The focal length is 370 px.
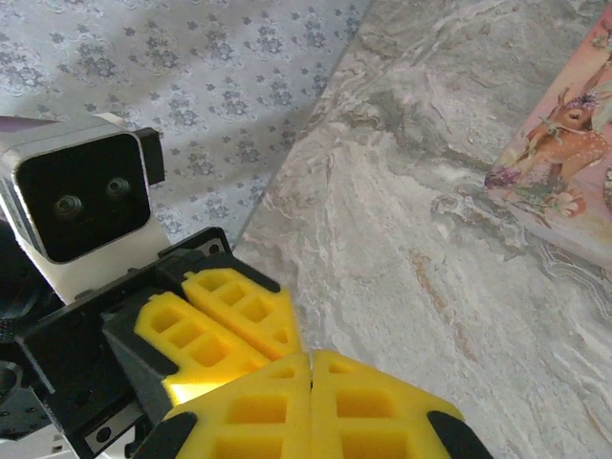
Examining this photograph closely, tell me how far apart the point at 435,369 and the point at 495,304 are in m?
0.078

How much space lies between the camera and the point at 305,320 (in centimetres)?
46.5

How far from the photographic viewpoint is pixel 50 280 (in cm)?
13.9

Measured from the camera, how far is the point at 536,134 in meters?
0.250

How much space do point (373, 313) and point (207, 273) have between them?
0.281 m

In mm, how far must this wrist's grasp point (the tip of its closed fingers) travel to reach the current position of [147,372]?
56

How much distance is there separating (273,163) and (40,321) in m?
0.590

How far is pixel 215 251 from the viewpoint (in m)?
0.193

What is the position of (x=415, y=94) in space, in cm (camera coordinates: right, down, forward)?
(13.5, -17.0, 46.5)

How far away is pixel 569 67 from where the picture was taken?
0.250 meters

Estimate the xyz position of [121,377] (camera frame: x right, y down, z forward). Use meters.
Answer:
(-0.075, 0.060, 0.151)

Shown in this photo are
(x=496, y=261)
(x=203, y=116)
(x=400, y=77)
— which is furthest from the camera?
(x=203, y=116)

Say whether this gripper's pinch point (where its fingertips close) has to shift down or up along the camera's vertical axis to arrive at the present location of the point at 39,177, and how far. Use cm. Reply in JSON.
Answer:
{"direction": "up", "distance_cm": 5.2}

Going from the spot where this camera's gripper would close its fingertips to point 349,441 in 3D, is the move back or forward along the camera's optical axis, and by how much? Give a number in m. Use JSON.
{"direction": "back", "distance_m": 0.035}

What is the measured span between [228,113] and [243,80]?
0.058 m

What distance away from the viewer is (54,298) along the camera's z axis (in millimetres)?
193

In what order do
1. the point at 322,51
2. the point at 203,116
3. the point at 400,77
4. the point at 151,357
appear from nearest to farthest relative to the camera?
the point at 151,357 < the point at 400,77 < the point at 203,116 < the point at 322,51

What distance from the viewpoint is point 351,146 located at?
518 millimetres

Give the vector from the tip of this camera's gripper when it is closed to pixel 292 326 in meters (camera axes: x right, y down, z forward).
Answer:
(-0.006, -0.002, 0.036)

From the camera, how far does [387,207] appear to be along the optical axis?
434 mm

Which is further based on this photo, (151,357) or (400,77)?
(400,77)

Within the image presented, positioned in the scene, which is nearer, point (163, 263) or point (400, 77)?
point (163, 263)

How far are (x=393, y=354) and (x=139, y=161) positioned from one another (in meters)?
0.304

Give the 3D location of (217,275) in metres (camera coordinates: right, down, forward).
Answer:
(-0.036, 0.018, 0.149)

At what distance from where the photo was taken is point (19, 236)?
13.4 centimetres

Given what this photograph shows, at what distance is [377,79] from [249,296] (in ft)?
1.545

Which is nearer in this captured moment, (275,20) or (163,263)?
(163,263)
